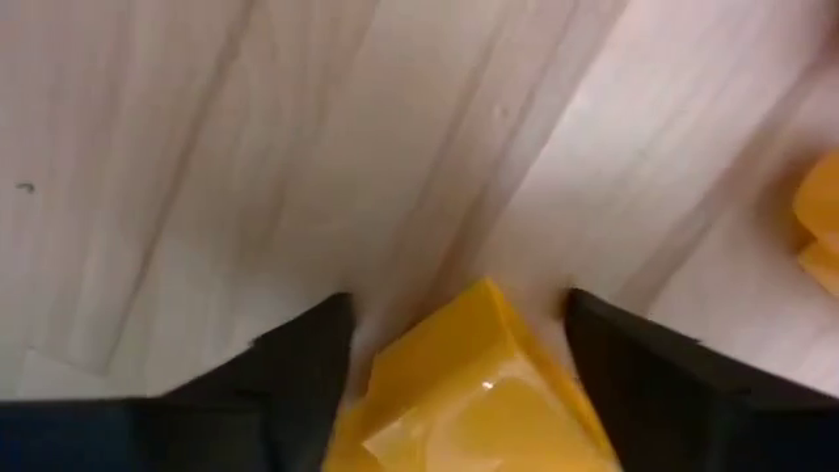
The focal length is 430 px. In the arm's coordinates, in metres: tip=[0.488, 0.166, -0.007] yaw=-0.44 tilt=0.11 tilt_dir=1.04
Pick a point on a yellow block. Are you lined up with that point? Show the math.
Yellow block: at (479, 382)
Where the gripper would land: (462, 309)
Offset right in the picture ≈ 0.000 m
Offset up in the picture ≈ -0.002 m
Picture right, in the arm's axes = (cos(yaw), sin(yaw)) = (cos(-0.44), sin(-0.44)) = (0.905, -0.426)
Picture up, in the arm's axes = (-sin(yaw), cos(yaw)) = (0.426, 0.905)
Move = offset right × picture right + offset up × picture up = 0.000 × (0.905, -0.426) + (-0.002) × (0.426, 0.905) = (-0.001, -0.002) m
Target = tip + move = (0.488, 0.166) + (-0.001, -0.002) = (0.487, 0.164) m
Length of the move = √((-0.001)² + (-0.002)²) = 0.002 m
Lined up (within 0.02 m)? 0.002 < 0.02, so yes
